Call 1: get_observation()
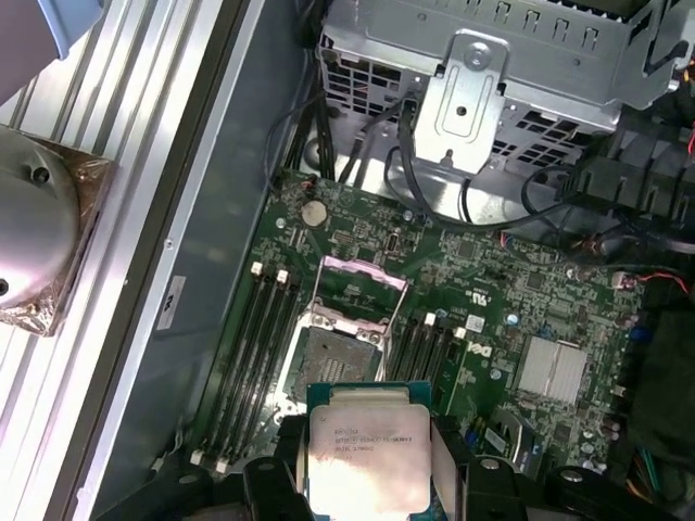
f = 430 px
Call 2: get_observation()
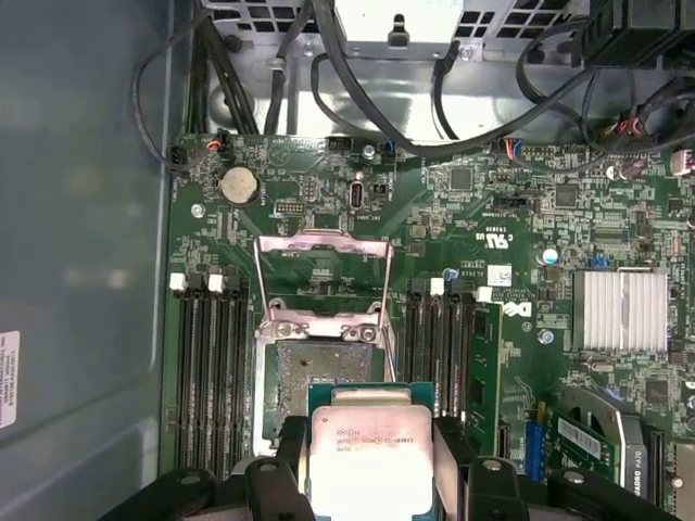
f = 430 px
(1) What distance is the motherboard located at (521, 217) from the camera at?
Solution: 23.7 centimetres
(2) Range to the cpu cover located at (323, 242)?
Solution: 23.6 centimetres
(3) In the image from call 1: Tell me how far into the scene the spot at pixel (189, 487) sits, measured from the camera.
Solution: 10.2 centimetres
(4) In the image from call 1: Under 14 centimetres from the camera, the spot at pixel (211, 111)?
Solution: no
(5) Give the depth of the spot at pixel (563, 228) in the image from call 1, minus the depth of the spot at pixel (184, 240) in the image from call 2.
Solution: 9.0 centimetres
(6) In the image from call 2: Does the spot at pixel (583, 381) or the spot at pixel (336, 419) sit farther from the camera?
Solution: the spot at pixel (583, 381)
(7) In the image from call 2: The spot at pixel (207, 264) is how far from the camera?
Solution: 24.0 centimetres
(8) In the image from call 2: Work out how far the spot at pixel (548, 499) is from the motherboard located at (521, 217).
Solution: 16.4 centimetres
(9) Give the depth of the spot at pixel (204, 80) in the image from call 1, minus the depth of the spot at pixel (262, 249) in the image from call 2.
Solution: -3.9 centimetres
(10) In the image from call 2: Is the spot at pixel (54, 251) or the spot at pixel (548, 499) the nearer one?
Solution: the spot at pixel (548, 499)
